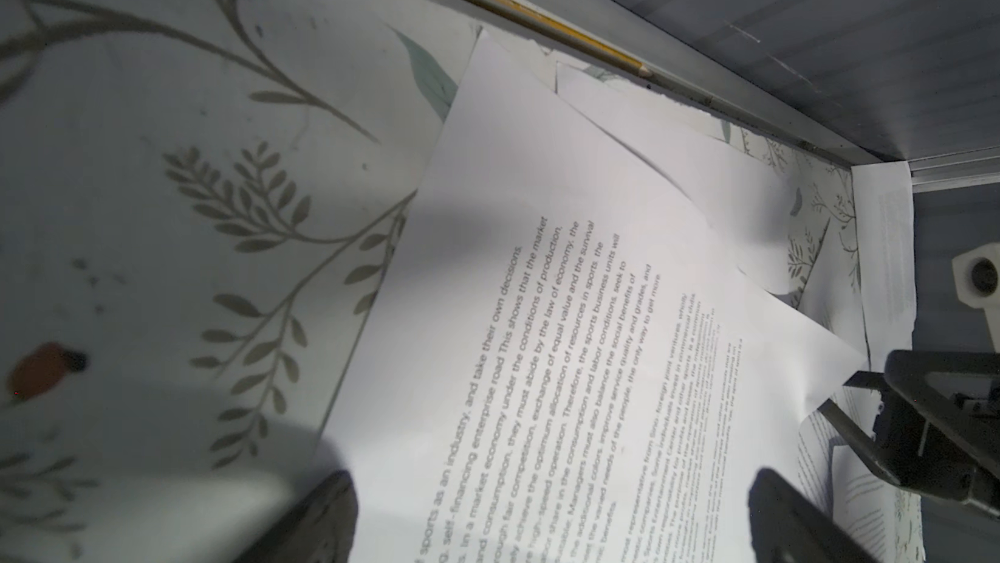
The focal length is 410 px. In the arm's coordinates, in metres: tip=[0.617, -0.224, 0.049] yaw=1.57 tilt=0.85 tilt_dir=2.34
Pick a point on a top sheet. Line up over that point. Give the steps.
Top sheet: pixel (535, 337)
Going straight down, the gripper lands at: (473, 455)
Error right in the picture ≈ 0.022 m
Error up in the picture ≈ 0.031 m
Picture right, in the arm's axes = (cos(yaw), sin(yaw)) = (cos(1.57), sin(1.57)) = (0.001, 1.000)
Picture up, in the arm's axes = (-sin(yaw), cos(yaw)) = (-1.000, 0.001)
Move = error right · picture right + error up · picture up = 0.022 · (0.001, 1.000) + 0.031 · (-1.000, 0.001) = (-0.031, 0.022) m
Goal = tip + move = (0.617, -0.224) + (-0.031, 0.022) = (0.586, -0.202) m
Length of the move = √((-0.031)² + 0.022²) = 0.038 m
Lined up already (within 0.02 m)? 0.038 ≥ 0.02, so no
